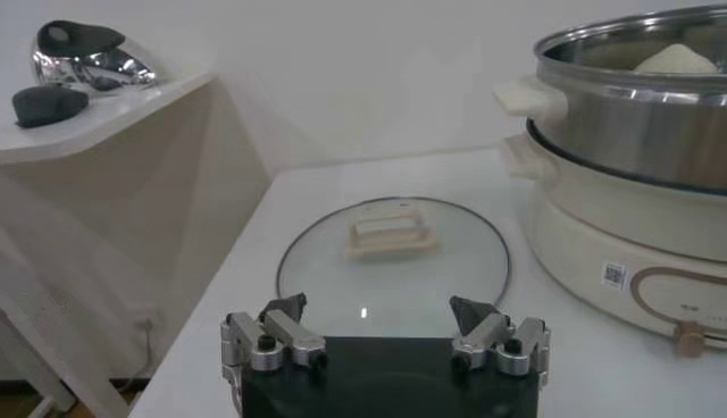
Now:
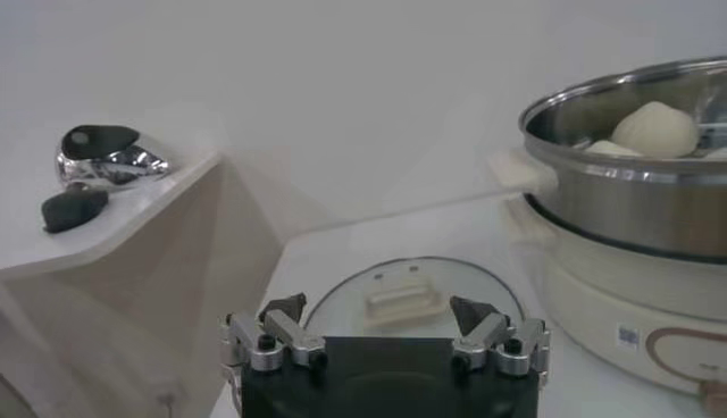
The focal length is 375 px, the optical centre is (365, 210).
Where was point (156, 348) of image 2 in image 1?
[135, 273]
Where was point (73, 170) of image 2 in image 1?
[51, 72]
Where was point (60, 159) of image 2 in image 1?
[37, 58]
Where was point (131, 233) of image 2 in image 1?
[109, 134]
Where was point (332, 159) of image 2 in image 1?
[329, 91]
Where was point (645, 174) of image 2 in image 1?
[666, 94]
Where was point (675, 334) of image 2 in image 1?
[662, 274]
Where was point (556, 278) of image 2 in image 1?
[548, 218]
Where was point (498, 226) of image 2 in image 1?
[492, 175]
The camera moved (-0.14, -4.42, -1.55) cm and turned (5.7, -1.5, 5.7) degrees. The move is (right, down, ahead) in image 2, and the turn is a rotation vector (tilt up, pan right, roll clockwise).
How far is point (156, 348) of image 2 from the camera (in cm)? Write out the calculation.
In image 1: (135, 273)
Lens distortion: small
Corrected for the turn = (135, 273) rotated by (-5.7, 1.5, -5.7) degrees = (152, 333)
Shift in y = 333 - 348 = -15 px
Pixels from centre = 333 - 210 = 123 px
Depth = (focal length · move down - pixels from centre · move ahead) / shift = (375 · (-4.42) - 123 · (-1.55)) / (-15) = (-1657.5 - (-190.65)) / (-15) = -1466.85 / (-15) = 97.8 cm
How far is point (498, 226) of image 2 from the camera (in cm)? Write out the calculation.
In image 1: (492, 175)
Lens distortion: small
Corrected for the turn = (492, 175) rotated by (-5.7, 1.5, -5.7) degrees = (500, 199)
Shift in y = 199 - 226 = -27 px
Pixels from centre = 199 - 210 = -11 px
Depth = (focal length · move down - pixels from centre · move ahead) / shift = (375 · (-4.42) - (-11) · (-1.55)) / (-27) = (-1657.5 - 17.05) / (-27) = -1674.55 / (-27) = 62.0 cm
